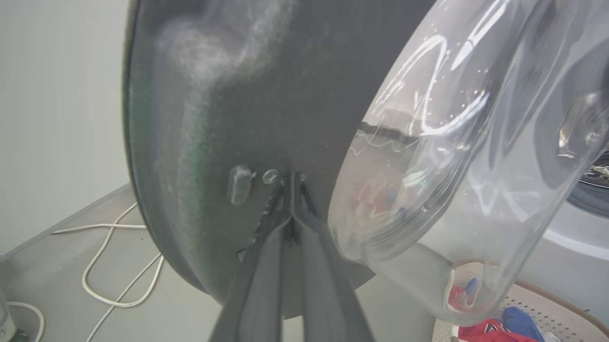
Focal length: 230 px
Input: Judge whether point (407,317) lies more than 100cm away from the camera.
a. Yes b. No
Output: b.
